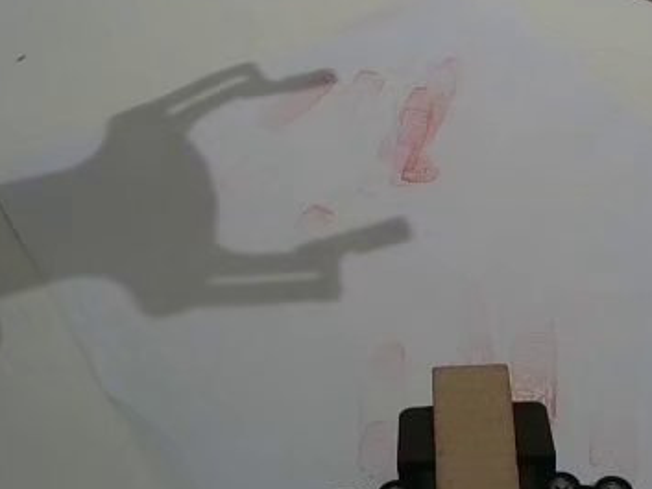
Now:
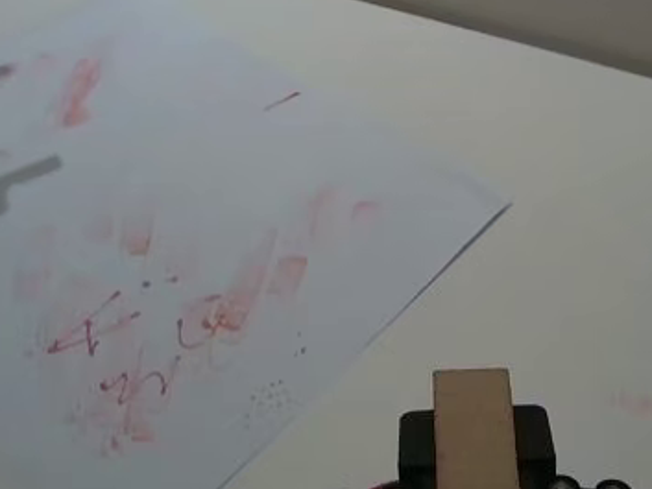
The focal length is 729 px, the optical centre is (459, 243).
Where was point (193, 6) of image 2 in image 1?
[565, 28]
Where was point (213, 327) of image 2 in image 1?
out of view
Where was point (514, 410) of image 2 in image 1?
on the gripper
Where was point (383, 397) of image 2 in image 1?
out of view
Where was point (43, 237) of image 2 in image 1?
[389, 348]
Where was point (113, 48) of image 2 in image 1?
[467, 71]
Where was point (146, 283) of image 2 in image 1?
hidden
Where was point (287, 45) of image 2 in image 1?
out of view
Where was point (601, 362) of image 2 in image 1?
out of view
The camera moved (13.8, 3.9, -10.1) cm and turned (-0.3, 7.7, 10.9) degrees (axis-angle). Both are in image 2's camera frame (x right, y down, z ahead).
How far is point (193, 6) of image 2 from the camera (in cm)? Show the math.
Match in image 1: (565, 28)
Lens distortion: small
Without the rotation = (565, 28) rotated by (0.3, -7.7, -10.9) degrees = (424, 18)
Parallax in x = 424 - 193 = 231 px
Pixels from centre = 424 - 459 = -35 px
Depth = (focal length * move right - pixels from centre * move ahead) / parallax = (729 * 13.8 - (-35) * (-10.1)) / 231 = (10060.2 - 353.5) / 231 = 9706.7 / 231 = 42.0 cm
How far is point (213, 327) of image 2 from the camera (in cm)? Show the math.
Match in image 1: out of view, so can't triangulate
Estimated depth ≈ 28.7 cm
